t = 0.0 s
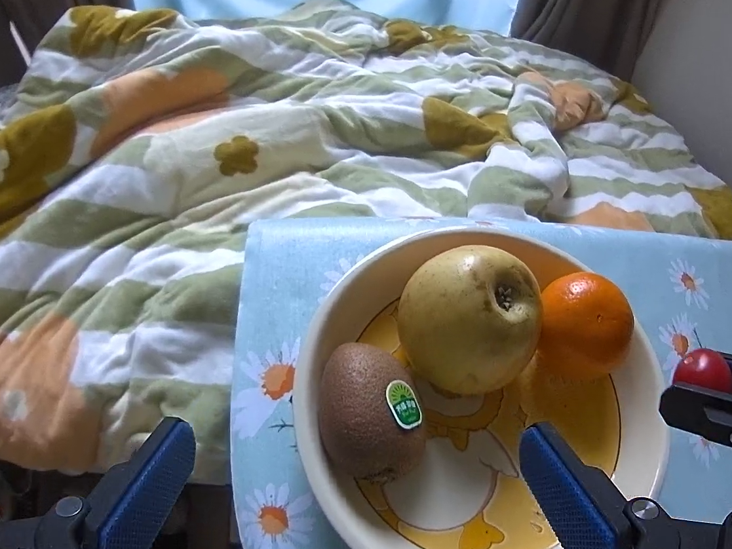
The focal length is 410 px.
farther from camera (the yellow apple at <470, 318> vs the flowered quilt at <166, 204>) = the flowered quilt
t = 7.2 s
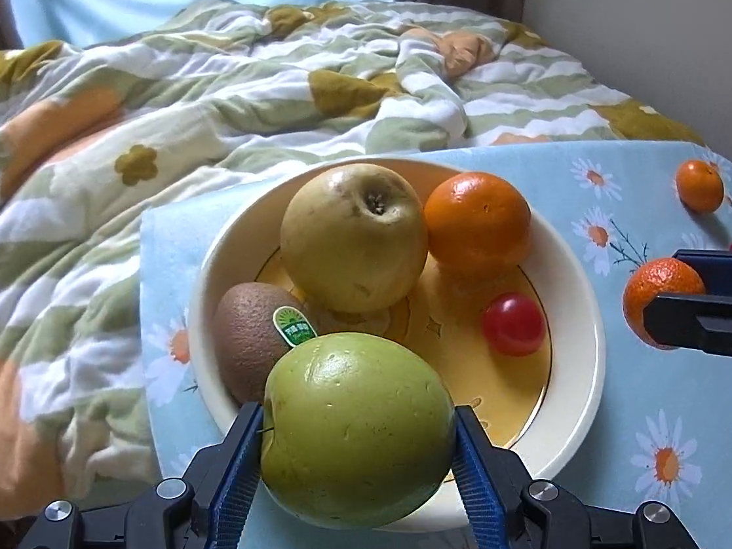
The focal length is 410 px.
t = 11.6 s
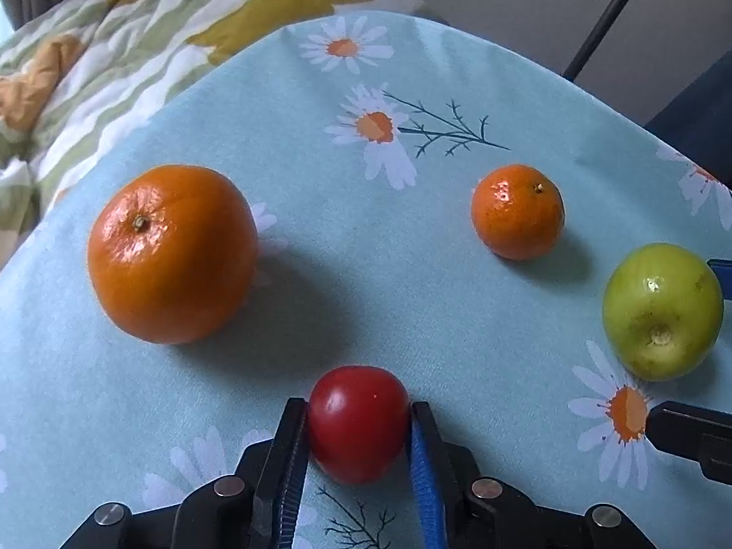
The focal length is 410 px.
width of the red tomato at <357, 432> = 2.8 centimetres
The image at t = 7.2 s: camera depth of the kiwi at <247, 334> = 15.3 centimetres
